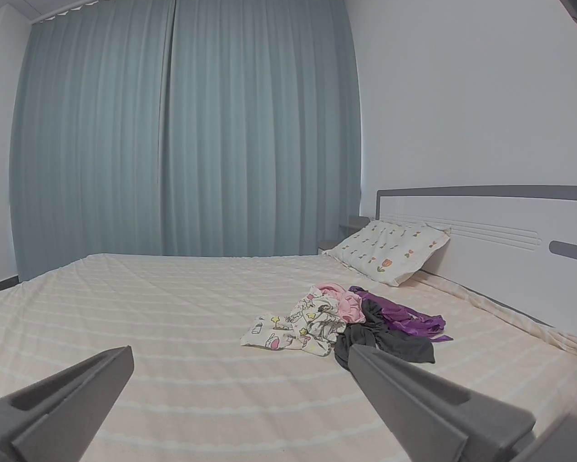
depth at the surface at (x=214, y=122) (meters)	1.69
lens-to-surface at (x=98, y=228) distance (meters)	1.59
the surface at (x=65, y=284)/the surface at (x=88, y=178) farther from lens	surface at (x=88, y=178)
